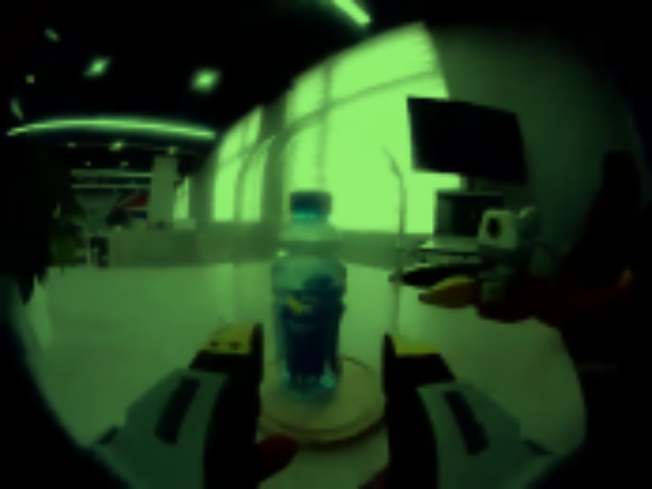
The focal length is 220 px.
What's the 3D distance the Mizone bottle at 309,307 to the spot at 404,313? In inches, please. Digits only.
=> 15.0
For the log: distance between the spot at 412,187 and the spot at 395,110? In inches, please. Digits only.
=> 25.2
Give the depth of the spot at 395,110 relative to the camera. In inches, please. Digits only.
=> 55.5
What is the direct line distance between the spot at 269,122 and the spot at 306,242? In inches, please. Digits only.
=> 124.4
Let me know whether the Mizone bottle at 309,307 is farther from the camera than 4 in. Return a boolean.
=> True
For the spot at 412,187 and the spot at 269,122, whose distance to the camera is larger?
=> spot at 269,122
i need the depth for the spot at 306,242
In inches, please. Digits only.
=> 6.8
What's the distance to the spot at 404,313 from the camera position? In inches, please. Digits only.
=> 18.5
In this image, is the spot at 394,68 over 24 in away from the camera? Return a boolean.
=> True
